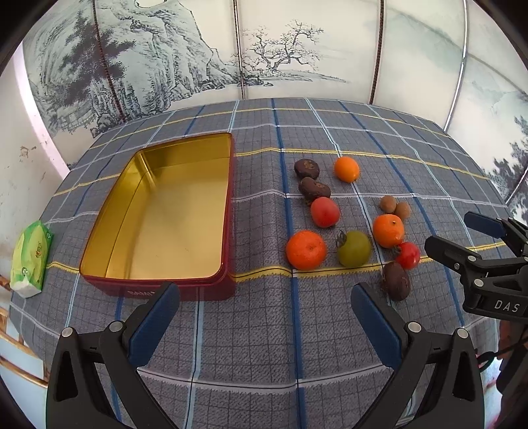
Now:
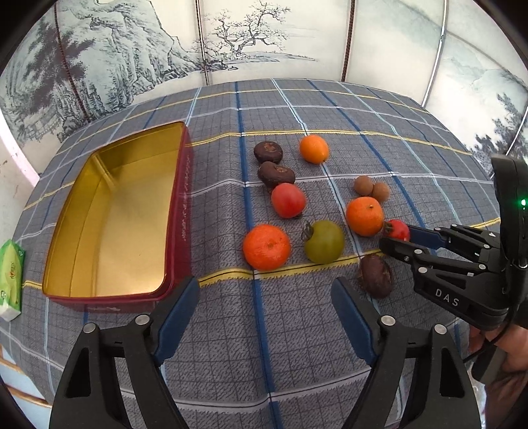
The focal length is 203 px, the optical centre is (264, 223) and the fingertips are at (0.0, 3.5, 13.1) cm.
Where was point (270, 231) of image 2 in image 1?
[310, 236]
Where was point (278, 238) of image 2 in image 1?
[317, 242]
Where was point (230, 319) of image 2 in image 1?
[272, 308]
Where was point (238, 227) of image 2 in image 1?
[280, 232]
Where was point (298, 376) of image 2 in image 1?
[324, 364]
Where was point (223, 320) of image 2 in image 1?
[265, 309]
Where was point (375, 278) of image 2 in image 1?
[395, 284]
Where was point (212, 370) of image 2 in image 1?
[250, 354]
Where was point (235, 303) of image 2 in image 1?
[277, 294]
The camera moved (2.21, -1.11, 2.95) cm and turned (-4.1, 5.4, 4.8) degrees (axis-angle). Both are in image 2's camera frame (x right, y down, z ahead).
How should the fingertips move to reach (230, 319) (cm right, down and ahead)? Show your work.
Same point in image 1: (272, 308)
Lens distortion: too large to triangulate
Depth by eye ≈ 14.0 cm
Right of the camera ≈ -2.6 cm
Down from the camera ≈ 7.2 cm
Offset = (right, down, depth) - fingertips = (-2.6, 7.2, 14.0) - (0.0, 3.5, 13.1) = (-2.6, 3.7, 0.9) cm
Between the fingers? no
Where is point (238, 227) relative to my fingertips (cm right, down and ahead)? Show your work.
Same point in image 1: (280, 232)
Lens distortion: small
With the camera's turn undone = (280, 232) rotated by (4.1, -5.4, -4.8) degrees = (261, 217)
Shift in x = 261 - 238 = 23 px
Pixels from centre = 261 - 264 = -3 px
Depth = (focal length × move right - pixels from centre × move ahead) / shift = (203 × 2.21 - (-3) × 2.95) / 23 = (448.63 - (-8.85)) / 23 = 457.48 / 23 = 19.9 cm
Right of the camera = (x - centre x) × depth / focal length = (238 - 264) × 19.9 / 203 = -2.5 cm
Down from the camera = (y - centre y) × depth / focal length = (227 - 223) × 19.9 / 203 = 0.4 cm
Offset = (right, down, depth) - fingertips = (-2.5, 0.4, 19.9) - (0.0, 3.5, 13.1) = (-2.5, -3.1, 6.8) cm
Between the fingers? no
